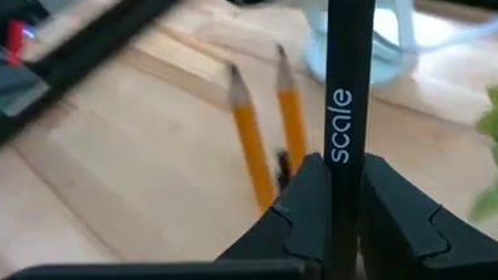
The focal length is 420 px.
Q: what is distance between the dark pen at (343,45) and the spot at pixel (233,174)
(in m)
A: 0.267
Q: The spot at pixel (285,212) is how far from the camera in m?
A: 0.075
Q: The dark pen at (343,45) — depth in m?
A: 0.083
